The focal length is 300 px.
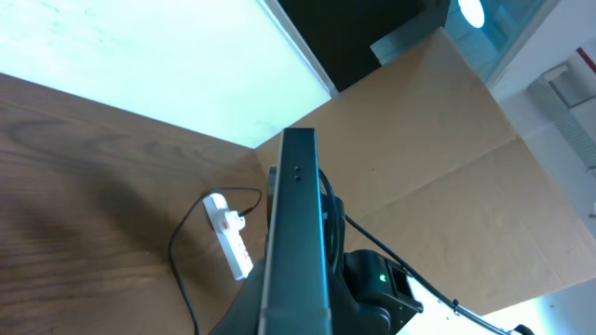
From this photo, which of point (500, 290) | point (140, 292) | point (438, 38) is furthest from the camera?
point (438, 38)

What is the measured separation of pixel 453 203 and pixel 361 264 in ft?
2.370

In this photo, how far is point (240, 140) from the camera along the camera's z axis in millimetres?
1063

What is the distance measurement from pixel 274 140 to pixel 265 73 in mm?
430

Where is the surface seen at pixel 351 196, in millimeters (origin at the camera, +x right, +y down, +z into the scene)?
(172, 96, 1020)

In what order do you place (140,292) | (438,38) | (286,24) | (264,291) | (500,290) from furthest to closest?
1. (438,38)
2. (500,290)
3. (286,24)
4. (140,292)
5. (264,291)

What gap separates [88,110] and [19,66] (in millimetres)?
118

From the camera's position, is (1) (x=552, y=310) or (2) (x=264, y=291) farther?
(1) (x=552, y=310)

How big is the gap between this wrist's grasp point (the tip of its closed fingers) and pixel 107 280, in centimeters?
43.9

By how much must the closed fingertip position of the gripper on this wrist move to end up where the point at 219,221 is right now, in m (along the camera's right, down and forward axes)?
(-0.184, 0.089, 0.594)

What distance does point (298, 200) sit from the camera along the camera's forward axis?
8.9cm

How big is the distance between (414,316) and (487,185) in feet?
2.424

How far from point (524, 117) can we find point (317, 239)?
3.331 meters

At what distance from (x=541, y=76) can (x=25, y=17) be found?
10.704 ft

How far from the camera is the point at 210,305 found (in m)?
0.568

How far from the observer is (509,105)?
2741mm

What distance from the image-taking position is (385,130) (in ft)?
3.276

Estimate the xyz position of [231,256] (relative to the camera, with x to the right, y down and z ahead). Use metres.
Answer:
(-0.155, 0.199, 0.680)

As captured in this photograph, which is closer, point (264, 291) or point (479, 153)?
point (264, 291)

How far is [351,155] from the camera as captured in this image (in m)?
1.034

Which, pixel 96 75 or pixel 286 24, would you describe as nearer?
pixel 96 75

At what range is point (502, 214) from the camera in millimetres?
855

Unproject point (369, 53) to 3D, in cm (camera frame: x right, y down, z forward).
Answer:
(23.0, -38.3, 100.9)

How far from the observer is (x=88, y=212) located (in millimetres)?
447

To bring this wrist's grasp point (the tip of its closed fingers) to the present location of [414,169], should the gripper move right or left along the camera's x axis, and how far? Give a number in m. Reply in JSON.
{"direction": "right", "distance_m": 0.362}

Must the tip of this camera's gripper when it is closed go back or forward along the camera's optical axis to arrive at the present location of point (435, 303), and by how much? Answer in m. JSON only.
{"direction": "forward", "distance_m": 0.228}

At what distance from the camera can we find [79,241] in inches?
16.26
